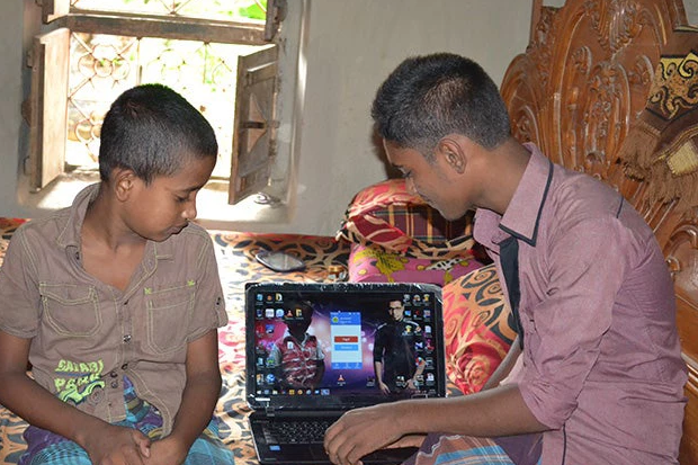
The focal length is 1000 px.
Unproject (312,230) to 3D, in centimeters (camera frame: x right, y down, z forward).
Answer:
(-16, -1, 430)

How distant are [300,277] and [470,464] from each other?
5.65 ft

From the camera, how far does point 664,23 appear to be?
2.44m

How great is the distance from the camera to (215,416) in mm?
2464

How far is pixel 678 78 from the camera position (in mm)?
2166

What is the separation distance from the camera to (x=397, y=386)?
97.0 inches

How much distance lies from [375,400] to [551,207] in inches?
32.2

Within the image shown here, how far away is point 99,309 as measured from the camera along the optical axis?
6.66 feet

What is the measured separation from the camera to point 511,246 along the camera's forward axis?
1.97 m

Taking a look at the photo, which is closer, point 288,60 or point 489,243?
point 489,243

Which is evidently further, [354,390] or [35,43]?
[35,43]

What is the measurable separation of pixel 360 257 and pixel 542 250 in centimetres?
162

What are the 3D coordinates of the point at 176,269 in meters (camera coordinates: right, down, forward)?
(-0.36, 0.08, 2.09)

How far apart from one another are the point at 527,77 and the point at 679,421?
1.64 metres

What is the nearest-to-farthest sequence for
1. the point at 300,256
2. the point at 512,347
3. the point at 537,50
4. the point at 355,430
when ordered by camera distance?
the point at 355,430
the point at 512,347
the point at 537,50
the point at 300,256

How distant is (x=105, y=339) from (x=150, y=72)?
259 cm

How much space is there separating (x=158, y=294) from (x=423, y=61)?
725mm

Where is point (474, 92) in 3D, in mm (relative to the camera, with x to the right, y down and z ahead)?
(235, -262, 1867)

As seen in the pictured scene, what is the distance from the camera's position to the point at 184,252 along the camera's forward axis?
2105mm

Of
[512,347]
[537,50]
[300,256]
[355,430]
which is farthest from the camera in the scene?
[300,256]

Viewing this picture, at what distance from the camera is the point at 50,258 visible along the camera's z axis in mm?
1979

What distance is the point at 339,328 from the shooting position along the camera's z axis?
2.50m
